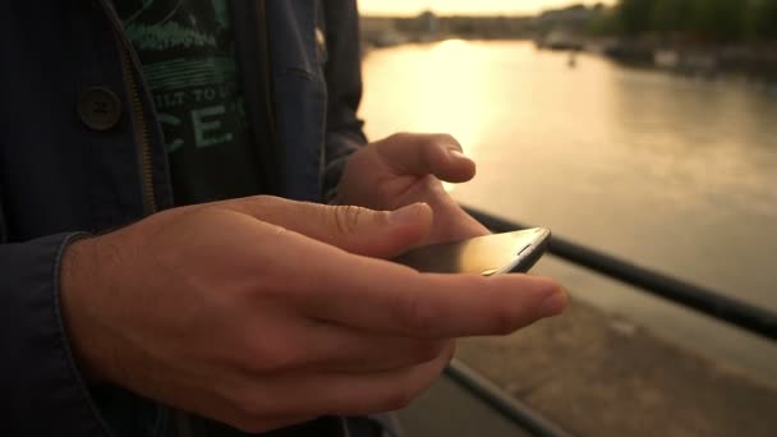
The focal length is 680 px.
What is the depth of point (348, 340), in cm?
21.8
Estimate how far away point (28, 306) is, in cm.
23.7
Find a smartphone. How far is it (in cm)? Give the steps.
Location: (481, 253)
Edges: (395, 261), (547, 244)
Span in the image = sqrt((547 - 395)^2 + (261 - 244)^2) = 153 px
Actual span ≈ 6.5 cm
Depth = focal length * actual span / span in the image = 680 * 6.5 / 153 = 28.9 cm
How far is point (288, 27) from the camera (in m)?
0.406
